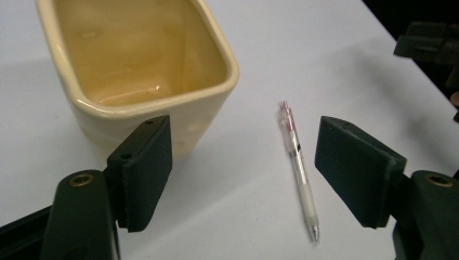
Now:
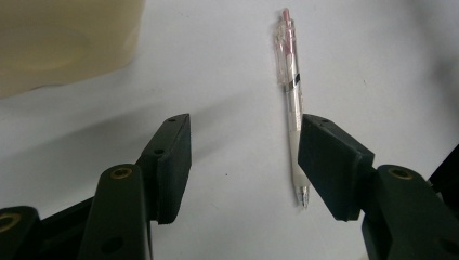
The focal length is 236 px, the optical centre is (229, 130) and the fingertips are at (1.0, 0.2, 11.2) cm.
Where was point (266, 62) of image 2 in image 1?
[275, 137]
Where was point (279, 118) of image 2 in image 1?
[290, 176]
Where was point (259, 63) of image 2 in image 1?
[270, 139]
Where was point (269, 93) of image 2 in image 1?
[280, 159]
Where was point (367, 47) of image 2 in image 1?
[348, 118]
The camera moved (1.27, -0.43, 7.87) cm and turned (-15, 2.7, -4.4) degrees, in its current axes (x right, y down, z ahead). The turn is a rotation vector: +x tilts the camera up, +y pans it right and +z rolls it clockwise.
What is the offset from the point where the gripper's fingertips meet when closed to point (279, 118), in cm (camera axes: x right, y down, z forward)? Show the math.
Match in image 1: (290, 176)
Lens distortion: small
With the camera's turn undone = (290, 176) rotated by (15, -2.7, 4.4) degrees = (276, 117)
Shift in x = 276 - 279 = -3 px, too small to triangulate
Depth by eye ≈ 17.5 cm
Right of the camera = (x - centre x) × depth / focal length = (279 - 229) × 17.5 / 236 = 3.7 cm
Down from the camera = (y - centre y) × depth / focal length = (118 - 130) × 17.5 / 236 = -0.9 cm
From the fingertips = (right, down, depth) - fingertips = (3.7, -0.9, 17.5) - (1.0, 0.2, 11.2) = (2.7, -1.1, 6.3) cm
If I closed now, would that point be between the fingertips? no
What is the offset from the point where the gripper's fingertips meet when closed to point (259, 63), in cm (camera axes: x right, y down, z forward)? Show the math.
Match in image 1: (270, 139)
Lens distortion: small, but the shift is too small to rely on once the turn is undone
Depth by eye ≈ 17.4 cm
Right of the camera = (x - centre x) × depth / focal length = (259 - 229) × 17.4 / 236 = 2.2 cm
Down from the camera = (y - centre y) × depth / focal length = (63 - 130) × 17.4 / 236 = -4.9 cm
From the fingertips = (right, down, depth) - fingertips = (2.2, -4.9, 17.4) - (1.0, 0.2, 11.2) = (1.2, -5.1, 6.2) cm
If I closed now, would that point be between the fingertips? no
